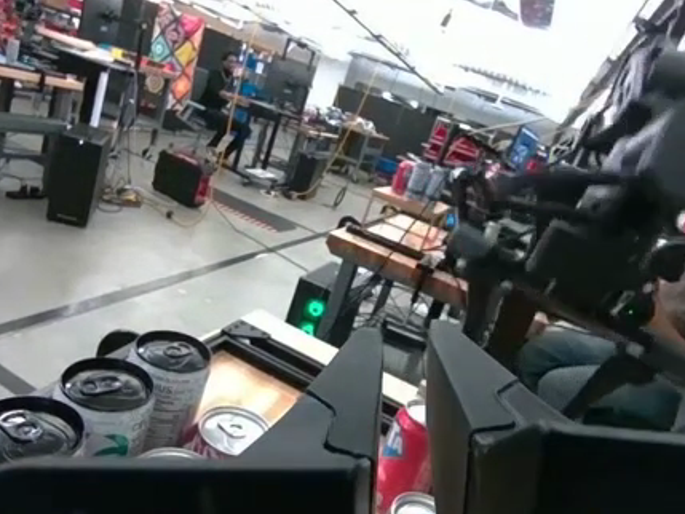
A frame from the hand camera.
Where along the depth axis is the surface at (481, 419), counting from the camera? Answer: I'd estimate 7.1 cm.
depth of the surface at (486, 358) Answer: The depth is 8.7 cm.
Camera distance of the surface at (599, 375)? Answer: Close to 34.4 cm.
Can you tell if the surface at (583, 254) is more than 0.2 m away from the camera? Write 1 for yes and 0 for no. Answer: 1
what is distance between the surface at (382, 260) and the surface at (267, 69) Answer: Around 404.8 cm, point to point.
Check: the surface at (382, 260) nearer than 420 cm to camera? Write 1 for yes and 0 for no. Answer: 1
